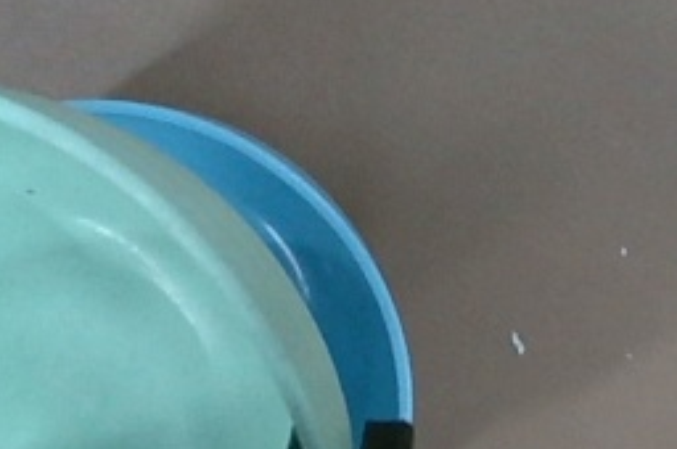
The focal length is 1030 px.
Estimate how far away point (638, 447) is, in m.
0.28
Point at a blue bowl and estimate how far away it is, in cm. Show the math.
Location: (273, 194)
Endpoints: (169, 109), (411, 402)
Apparent size = sqrt((411 - 169)^2 + (402 - 109)^2) = 380 px
Actual size: about 8.7 cm
Distance = focal length * actual size / apparent size = 1030 * 8.7 / 380 = 23.6 cm
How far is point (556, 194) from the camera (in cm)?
26.5
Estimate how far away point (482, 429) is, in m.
0.28
